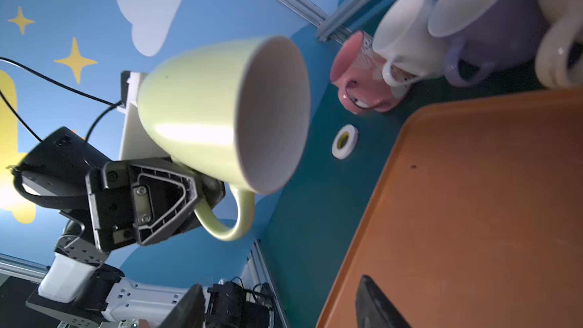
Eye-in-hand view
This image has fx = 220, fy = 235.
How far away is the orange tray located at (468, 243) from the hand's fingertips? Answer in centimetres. 22.8
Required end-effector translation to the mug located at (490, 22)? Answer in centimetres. right 21.8, then up 11.1, then forward 19.5
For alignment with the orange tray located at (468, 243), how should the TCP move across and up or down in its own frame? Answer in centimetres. right 19.3, then down 6.7
